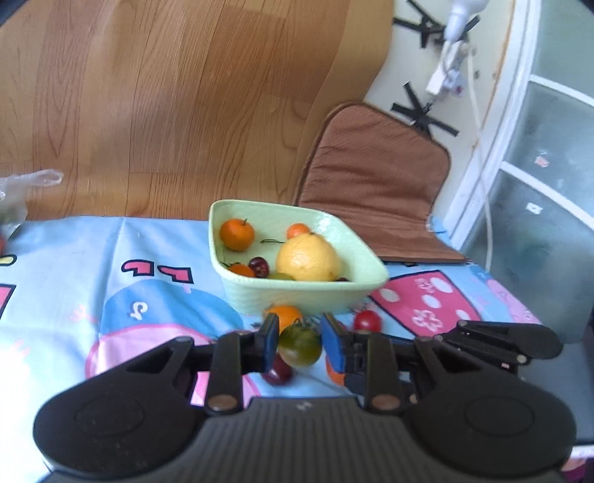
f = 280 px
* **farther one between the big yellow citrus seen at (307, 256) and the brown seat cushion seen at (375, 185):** the brown seat cushion
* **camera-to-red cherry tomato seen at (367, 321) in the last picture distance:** 247 mm
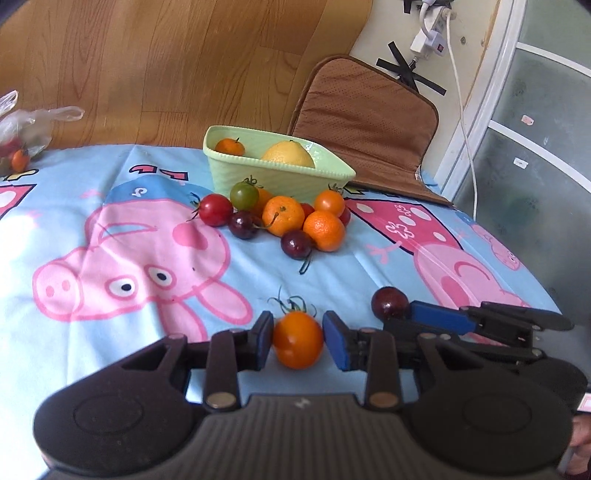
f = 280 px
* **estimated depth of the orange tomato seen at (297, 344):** 134 mm
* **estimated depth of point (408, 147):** 605 mm
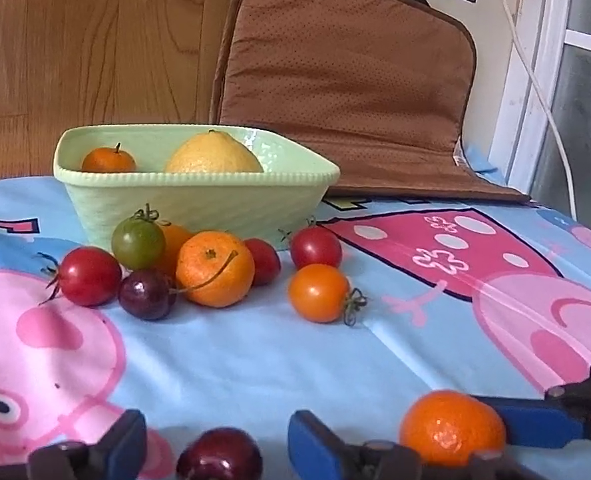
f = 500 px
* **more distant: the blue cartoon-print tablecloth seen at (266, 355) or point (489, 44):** point (489, 44)
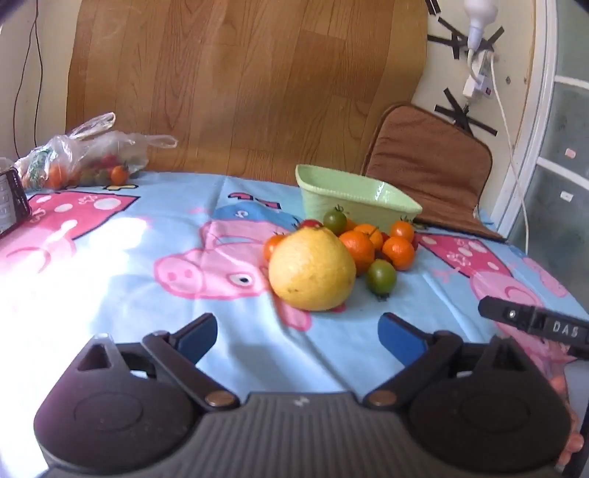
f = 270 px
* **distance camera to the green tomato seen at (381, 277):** 232 mm
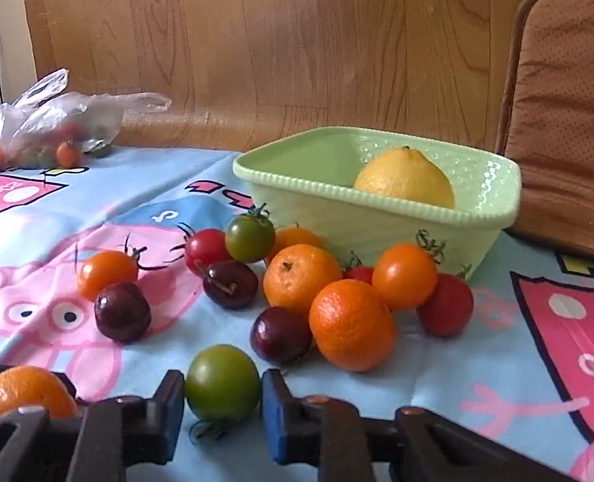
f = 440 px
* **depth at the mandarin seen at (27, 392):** 104 mm
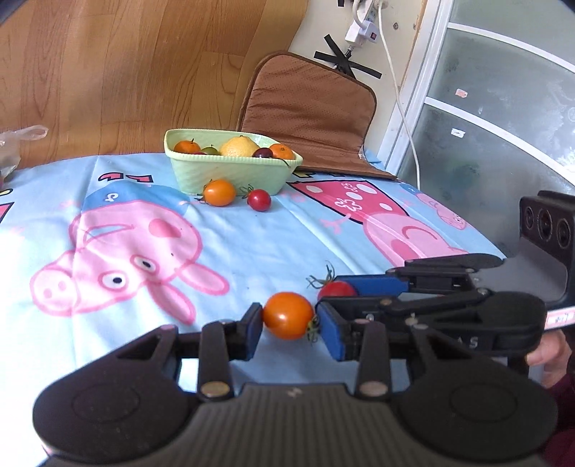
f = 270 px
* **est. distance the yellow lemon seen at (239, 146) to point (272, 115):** 259 mm
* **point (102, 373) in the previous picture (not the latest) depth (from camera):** 172 mm
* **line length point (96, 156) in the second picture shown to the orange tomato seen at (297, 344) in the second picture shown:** 368 mm
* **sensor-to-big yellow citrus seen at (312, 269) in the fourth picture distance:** 181 mm
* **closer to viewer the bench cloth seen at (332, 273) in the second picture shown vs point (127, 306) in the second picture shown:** point (127, 306) in the second picture shown
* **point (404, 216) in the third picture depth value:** 421 mm
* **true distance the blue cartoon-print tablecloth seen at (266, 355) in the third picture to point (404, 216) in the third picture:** 247 mm
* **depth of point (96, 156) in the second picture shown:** 285 mm
